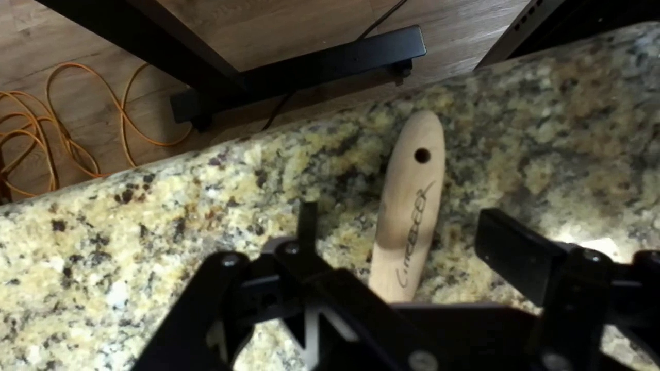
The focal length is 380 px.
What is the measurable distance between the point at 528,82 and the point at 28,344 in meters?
0.261

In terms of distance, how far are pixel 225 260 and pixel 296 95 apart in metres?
0.980

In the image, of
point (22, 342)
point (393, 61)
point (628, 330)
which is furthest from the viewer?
point (393, 61)

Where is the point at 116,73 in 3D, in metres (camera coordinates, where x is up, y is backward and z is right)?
(0.328, -1.101, -0.627)

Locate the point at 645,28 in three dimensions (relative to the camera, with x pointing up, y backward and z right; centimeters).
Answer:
(6.6, -15.9, 13.1)

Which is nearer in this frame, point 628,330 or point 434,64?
point 628,330

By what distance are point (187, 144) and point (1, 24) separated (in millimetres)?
689

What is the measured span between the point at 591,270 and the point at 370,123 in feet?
0.319

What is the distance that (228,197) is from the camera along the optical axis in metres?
0.174

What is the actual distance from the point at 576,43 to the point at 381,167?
3.95 inches

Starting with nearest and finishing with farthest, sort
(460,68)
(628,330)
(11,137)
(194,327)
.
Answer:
(194,327), (628,330), (460,68), (11,137)

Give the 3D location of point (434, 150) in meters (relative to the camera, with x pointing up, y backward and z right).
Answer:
(0.015, -0.157, 0.043)

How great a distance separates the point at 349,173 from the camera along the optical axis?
169 mm

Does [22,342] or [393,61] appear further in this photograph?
[393,61]

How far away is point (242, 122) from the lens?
1.063m

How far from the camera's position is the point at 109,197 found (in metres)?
0.180

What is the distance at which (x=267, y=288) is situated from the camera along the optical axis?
0.114 metres

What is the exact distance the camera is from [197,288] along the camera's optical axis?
0.329 ft

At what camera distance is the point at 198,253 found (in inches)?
6.89

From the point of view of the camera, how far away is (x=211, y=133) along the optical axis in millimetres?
1070

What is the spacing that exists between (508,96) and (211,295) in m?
0.142

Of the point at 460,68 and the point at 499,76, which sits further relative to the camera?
the point at 460,68

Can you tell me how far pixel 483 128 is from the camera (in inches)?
6.41
